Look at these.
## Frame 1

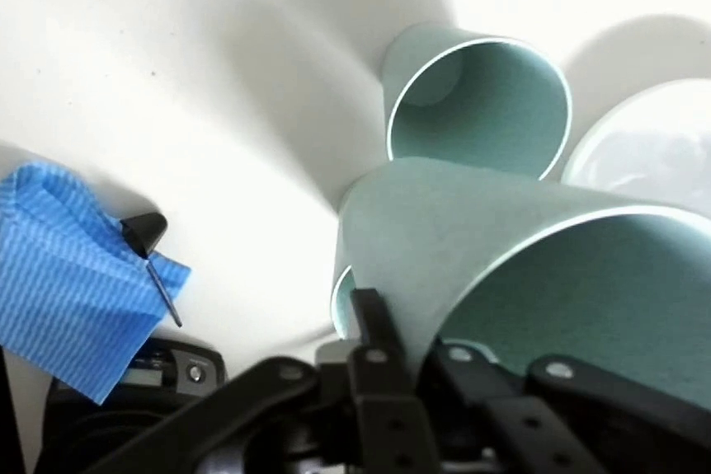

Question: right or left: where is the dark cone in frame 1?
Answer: left

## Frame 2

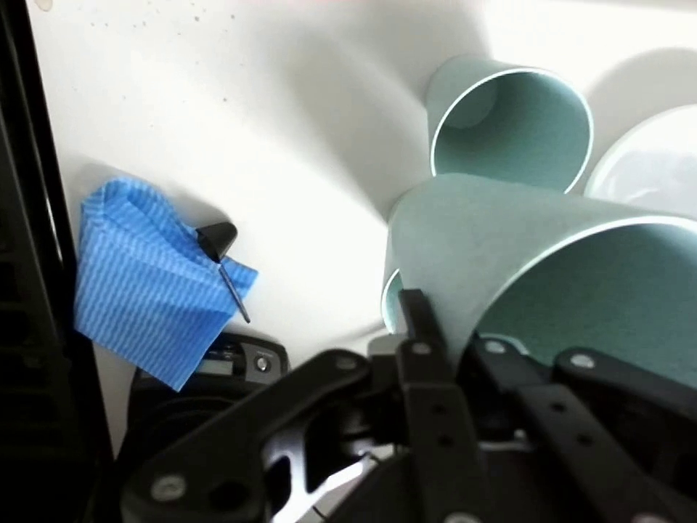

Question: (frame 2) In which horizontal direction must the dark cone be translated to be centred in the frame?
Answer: right

